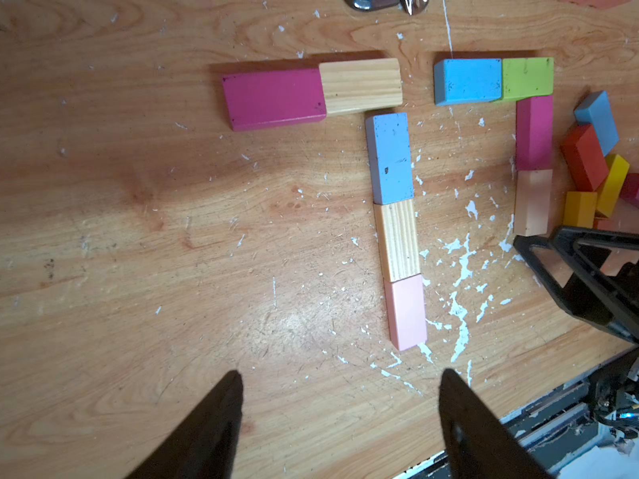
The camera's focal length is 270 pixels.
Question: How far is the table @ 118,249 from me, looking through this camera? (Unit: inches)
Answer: 6.8 in

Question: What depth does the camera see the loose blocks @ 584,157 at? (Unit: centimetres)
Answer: 24.8 cm

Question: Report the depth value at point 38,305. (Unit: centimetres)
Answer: 16.8 cm

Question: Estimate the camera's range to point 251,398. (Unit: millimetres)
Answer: 214 mm

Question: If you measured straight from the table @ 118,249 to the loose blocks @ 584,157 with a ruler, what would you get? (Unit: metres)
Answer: 0.405 m

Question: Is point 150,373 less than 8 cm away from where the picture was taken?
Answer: no

